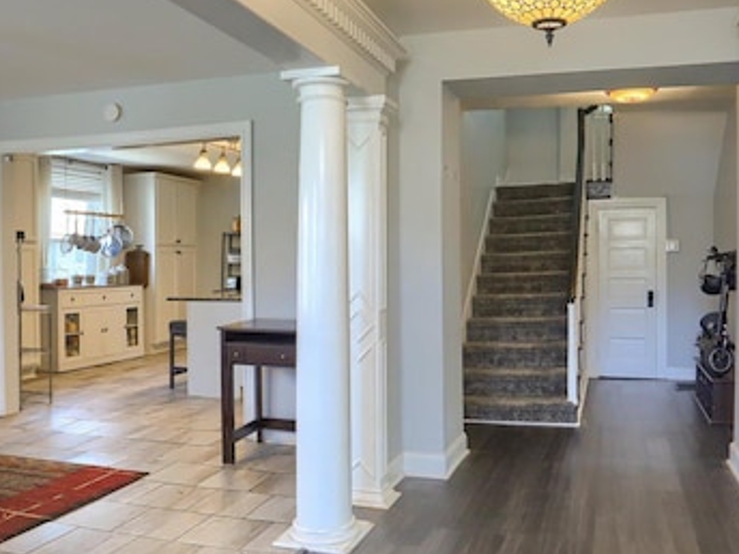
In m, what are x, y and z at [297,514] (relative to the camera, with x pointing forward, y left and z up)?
(3.47, 0.34, -1.15)

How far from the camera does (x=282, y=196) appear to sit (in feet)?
16.8

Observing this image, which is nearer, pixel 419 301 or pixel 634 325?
pixel 419 301

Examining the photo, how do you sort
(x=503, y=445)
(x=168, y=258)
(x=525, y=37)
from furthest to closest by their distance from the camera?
(x=168, y=258), (x=503, y=445), (x=525, y=37)

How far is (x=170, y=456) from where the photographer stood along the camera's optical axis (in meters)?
4.96

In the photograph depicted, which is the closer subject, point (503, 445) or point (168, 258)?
point (503, 445)

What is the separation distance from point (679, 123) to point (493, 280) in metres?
2.56

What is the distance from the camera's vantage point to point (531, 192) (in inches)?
340

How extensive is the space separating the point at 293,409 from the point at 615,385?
3.91 meters

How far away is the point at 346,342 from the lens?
135 inches

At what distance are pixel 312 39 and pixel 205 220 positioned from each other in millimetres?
8250

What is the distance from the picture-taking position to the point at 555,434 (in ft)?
17.8

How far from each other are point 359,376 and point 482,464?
49.1 inches

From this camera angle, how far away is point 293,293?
5.13 m

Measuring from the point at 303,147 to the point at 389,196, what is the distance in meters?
0.96

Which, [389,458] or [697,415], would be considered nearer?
[389,458]

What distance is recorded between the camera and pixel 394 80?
4330 mm

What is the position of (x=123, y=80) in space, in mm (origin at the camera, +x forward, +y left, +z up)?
(5371, 1812, 1456)

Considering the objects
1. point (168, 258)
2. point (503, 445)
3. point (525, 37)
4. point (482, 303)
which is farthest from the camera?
point (168, 258)

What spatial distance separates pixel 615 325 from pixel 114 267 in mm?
6566

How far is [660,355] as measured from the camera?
306 inches

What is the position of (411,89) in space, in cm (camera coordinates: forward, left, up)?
(434, -26, 115)

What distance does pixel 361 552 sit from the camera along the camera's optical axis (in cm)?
328
